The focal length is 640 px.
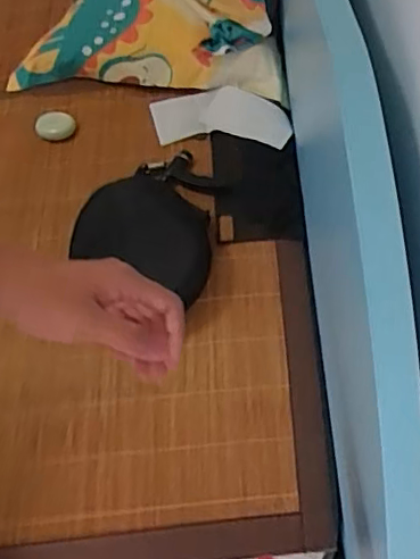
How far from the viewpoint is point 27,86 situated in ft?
3.720

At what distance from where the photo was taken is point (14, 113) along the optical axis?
112.5cm

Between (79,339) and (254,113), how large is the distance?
0.698m

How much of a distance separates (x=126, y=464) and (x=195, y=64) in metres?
0.637

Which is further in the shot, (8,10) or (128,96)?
(8,10)

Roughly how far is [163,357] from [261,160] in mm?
594

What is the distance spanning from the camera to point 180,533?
2.642 feet

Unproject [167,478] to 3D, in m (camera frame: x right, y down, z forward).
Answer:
(-0.047, 0.234, 0.822)

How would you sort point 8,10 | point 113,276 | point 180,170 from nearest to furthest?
point 113,276
point 180,170
point 8,10

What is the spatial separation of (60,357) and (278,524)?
0.343 meters

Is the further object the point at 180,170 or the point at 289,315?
the point at 180,170

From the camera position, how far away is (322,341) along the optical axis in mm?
868

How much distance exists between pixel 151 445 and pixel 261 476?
5.50 inches

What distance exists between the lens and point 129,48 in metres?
1.083

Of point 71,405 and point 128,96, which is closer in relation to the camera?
point 71,405

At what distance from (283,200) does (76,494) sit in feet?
1.544

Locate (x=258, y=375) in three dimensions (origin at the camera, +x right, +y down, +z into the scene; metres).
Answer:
(0.065, 0.120, 0.855)

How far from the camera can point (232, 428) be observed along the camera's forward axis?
835 millimetres

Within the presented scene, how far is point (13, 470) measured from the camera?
2.806 feet

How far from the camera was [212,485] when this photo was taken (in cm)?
81.4

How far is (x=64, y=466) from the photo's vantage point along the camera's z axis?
84.5 centimetres

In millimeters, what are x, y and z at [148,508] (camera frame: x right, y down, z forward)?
(-68, 263, 812)

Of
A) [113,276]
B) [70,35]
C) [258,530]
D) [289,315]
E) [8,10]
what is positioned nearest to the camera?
[113,276]
